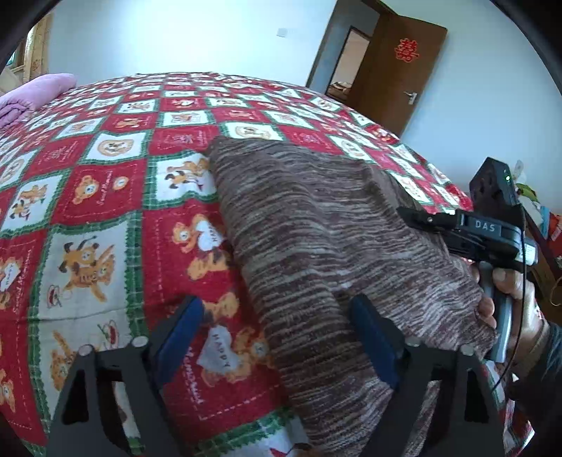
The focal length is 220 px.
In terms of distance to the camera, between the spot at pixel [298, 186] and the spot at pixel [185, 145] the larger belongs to the spot at pixel [185, 145].
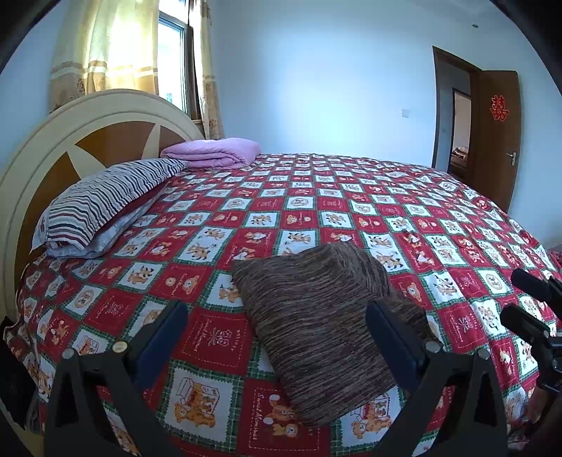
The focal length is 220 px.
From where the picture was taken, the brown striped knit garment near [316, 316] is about 248 mm away.
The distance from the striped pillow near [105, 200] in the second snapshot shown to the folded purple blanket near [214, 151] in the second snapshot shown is 723 mm.
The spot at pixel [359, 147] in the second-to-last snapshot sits 404 mm from the camera.
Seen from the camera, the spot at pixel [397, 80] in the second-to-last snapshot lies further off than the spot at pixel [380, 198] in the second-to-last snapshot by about 1363 mm.
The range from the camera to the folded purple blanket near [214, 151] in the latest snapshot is 1026 mm.
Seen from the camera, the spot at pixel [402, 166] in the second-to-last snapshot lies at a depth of 430 mm.
